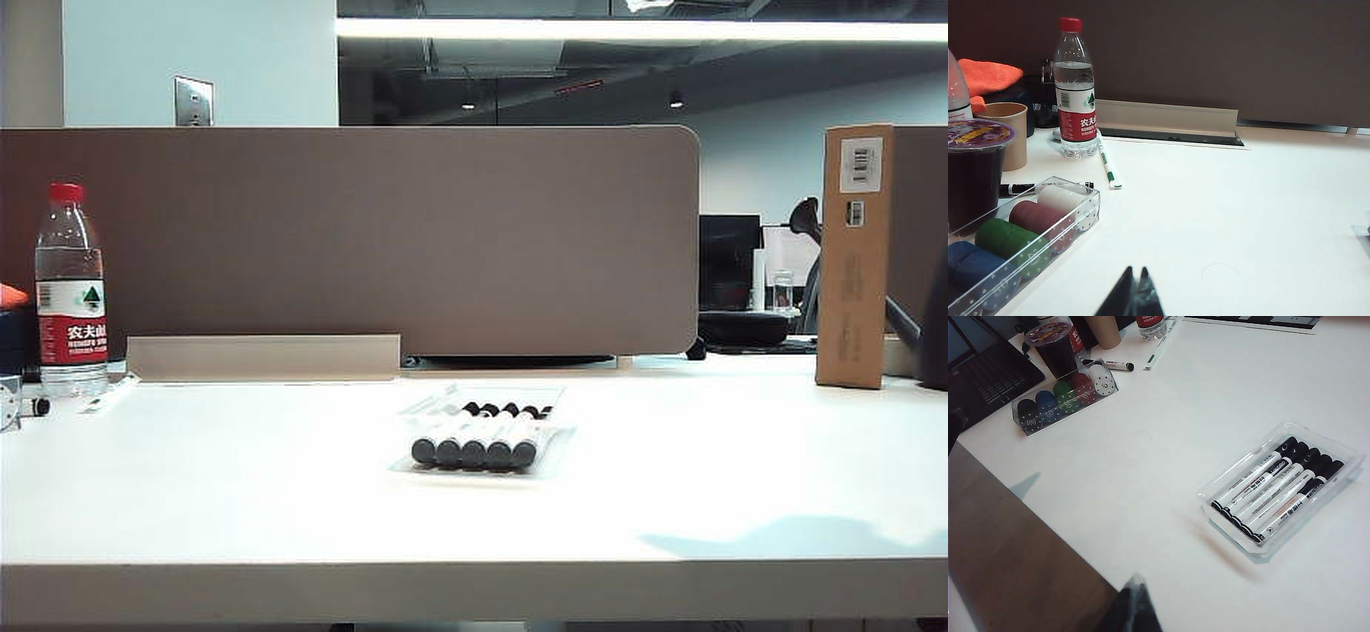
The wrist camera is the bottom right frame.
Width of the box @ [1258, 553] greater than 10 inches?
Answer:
No.
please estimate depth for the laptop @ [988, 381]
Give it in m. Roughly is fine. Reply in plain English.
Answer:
The distance between the lens and the laptop @ [988, 381] is 0.76 meters.
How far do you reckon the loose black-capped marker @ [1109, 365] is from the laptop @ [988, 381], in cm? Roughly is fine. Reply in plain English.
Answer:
The actual distance between the loose black-capped marker @ [1109, 365] and the laptop @ [988, 381] is close to 34 centimeters.
